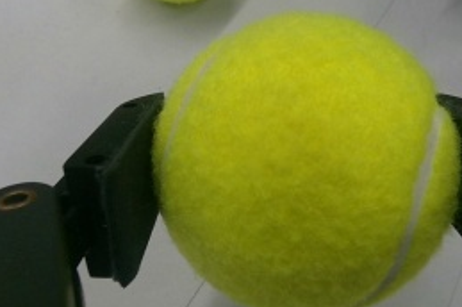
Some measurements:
breadth of the tennis ball at (305, 163) (millimetres) ... 67
